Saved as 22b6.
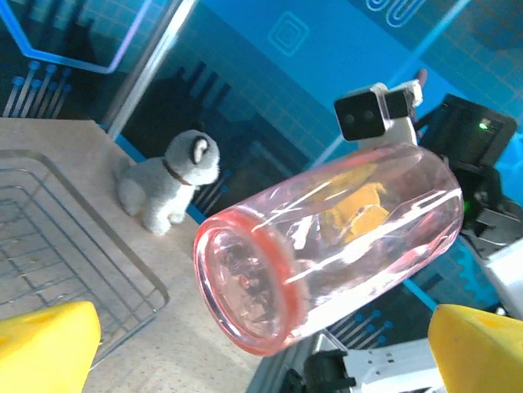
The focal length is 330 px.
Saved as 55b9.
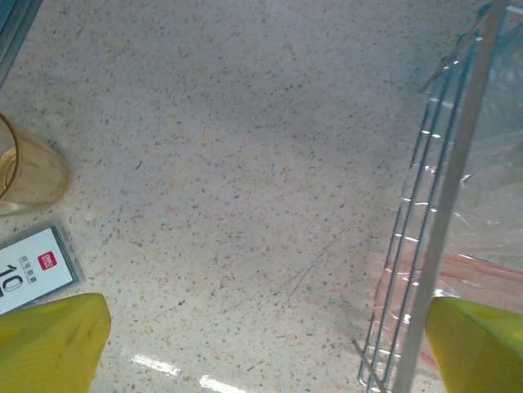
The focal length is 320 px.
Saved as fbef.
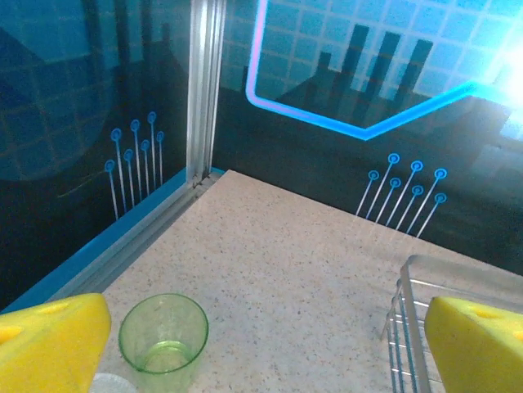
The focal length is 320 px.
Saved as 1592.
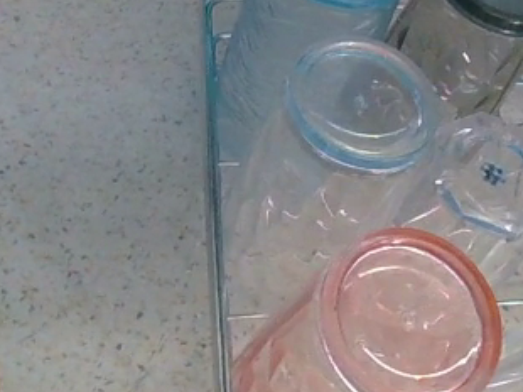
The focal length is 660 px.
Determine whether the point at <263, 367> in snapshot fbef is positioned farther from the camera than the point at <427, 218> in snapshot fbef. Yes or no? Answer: no
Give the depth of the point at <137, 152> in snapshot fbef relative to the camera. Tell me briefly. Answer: I'd estimate 474 mm.
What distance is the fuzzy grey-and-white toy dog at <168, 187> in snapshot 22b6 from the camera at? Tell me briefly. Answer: The depth is 666 mm.
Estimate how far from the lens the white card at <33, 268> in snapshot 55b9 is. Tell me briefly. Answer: That's 244 mm.
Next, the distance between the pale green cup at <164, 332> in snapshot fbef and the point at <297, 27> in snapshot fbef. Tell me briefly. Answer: I'd say 443 mm.
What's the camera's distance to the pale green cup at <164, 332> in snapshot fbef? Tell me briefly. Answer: I'd estimate 321 mm.
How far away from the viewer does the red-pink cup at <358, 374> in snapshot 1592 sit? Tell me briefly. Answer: It's 195 mm away.
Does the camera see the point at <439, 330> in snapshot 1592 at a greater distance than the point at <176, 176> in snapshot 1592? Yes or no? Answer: no
